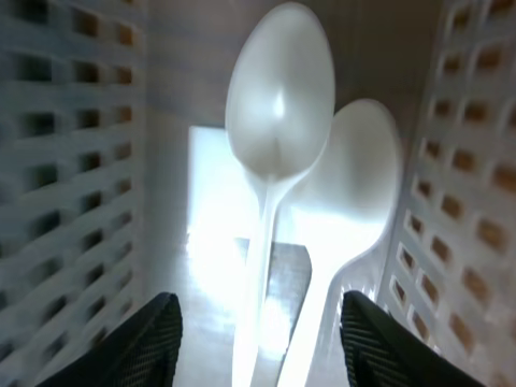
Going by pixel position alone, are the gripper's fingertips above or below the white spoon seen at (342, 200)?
below
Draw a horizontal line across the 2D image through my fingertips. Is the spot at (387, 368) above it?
no
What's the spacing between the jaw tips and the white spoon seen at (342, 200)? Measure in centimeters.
6.4 centimeters
